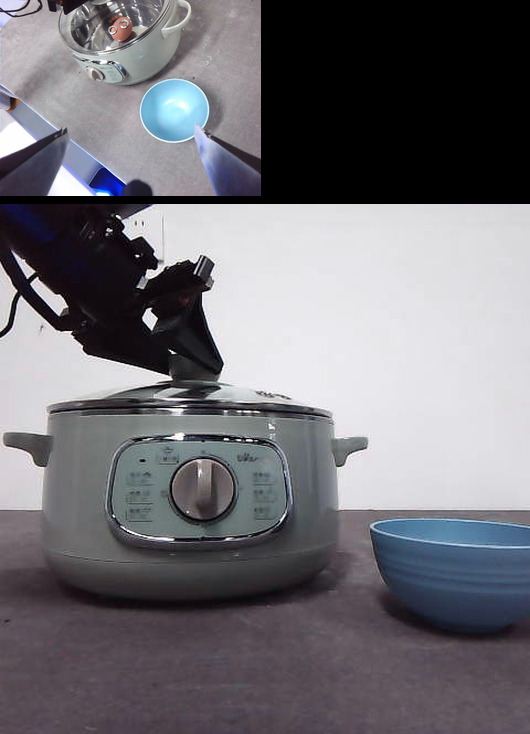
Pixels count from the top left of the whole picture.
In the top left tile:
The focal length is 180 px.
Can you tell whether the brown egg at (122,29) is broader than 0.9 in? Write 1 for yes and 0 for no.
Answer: 1
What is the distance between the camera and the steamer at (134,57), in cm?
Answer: That's 33.2 cm.
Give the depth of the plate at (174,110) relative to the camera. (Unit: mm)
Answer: Close to 374 mm.
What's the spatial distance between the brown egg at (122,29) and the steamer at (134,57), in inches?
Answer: I'd say 4.1 in.
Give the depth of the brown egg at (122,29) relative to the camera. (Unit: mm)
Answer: Approximately 400 mm.
